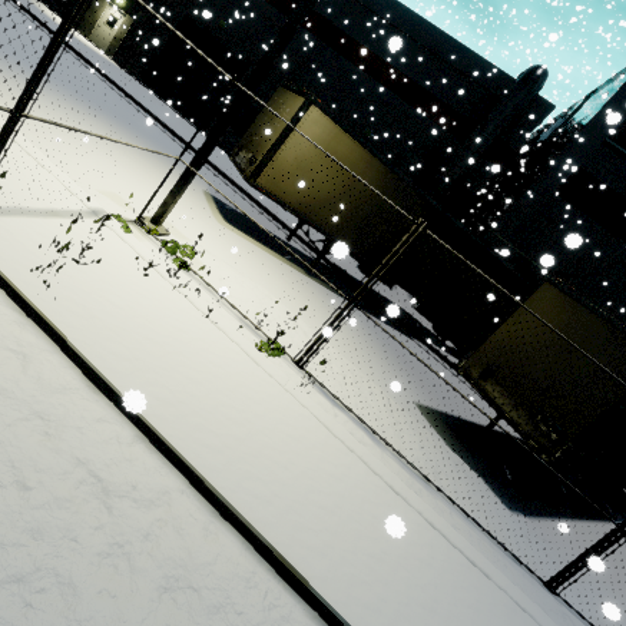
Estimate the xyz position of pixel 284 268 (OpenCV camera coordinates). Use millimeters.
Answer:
(-878, -1318, 13112)

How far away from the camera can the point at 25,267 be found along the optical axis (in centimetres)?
444

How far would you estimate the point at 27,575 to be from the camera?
8.78 ft

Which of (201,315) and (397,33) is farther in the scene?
(397,33)

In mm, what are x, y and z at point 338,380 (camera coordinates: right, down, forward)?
(412, 1181, 8709)

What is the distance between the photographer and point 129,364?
177 inches

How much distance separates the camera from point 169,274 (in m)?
6.68

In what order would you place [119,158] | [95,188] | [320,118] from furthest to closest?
[320,118] → [119,158] → [95,188]

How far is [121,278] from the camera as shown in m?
5.64

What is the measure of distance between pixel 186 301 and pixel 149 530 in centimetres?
353

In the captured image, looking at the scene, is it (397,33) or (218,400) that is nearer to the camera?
(218,400)

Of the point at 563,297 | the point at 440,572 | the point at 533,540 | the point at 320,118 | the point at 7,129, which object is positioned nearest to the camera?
the point at 7,129

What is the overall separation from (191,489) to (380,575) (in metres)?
2.10

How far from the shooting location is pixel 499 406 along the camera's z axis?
33.3 ft

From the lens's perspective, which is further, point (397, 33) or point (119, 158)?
point (397, 33)

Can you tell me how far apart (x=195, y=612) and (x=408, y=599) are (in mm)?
2417

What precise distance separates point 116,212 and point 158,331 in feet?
11.2

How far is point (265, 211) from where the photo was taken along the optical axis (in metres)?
17.9

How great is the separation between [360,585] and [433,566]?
5.00 ft

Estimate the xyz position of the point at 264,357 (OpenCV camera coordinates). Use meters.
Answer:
(-0.75, 0.62, 6.77)

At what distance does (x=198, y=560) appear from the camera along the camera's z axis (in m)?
3.63

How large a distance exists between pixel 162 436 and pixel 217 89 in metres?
24.5

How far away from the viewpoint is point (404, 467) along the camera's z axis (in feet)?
25.4
